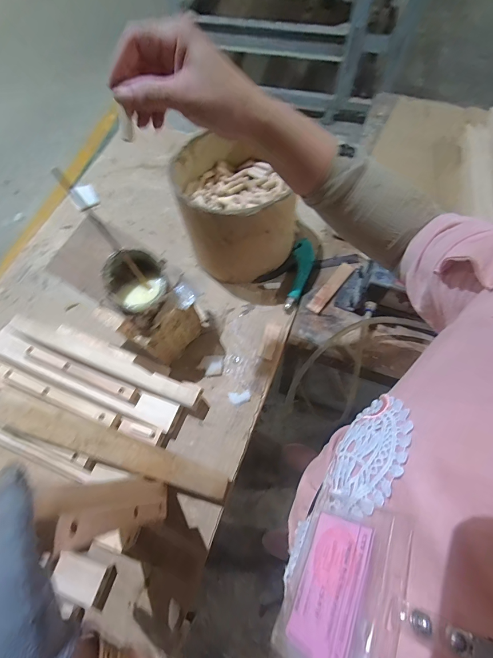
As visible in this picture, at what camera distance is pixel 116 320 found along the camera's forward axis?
1.504 ft

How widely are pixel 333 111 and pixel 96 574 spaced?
8.373 feet

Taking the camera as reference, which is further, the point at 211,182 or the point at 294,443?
the point at 294,443

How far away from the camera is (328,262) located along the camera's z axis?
2.142 feet

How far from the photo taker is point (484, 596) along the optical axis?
148mm

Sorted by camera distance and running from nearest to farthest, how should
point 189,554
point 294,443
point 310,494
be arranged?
1. point 310,494
2. point 189,554
3. point 294,443

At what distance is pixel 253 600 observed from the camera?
1120mm

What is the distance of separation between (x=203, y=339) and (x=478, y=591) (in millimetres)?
498

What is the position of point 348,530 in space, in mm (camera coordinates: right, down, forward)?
(69, 136, 215)

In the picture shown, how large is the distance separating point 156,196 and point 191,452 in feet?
1.887

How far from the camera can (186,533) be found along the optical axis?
0.479m

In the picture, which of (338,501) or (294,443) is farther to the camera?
(294,443)

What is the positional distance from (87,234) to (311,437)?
1145mm

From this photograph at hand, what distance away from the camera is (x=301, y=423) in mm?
1334

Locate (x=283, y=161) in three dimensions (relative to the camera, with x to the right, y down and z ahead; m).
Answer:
(0.035, -0.157, 0.299)

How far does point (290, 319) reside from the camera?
604mm

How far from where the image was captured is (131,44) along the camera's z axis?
24.4cm

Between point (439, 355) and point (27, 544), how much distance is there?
293 mm

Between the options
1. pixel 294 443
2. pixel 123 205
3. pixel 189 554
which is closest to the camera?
pixel 189 554

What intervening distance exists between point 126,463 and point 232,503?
0.882 meters

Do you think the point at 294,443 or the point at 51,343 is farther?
the point at 294,443

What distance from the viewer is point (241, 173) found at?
2.024 feet

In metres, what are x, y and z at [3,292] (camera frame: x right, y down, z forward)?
(-0.505, -0.076, 0.664)
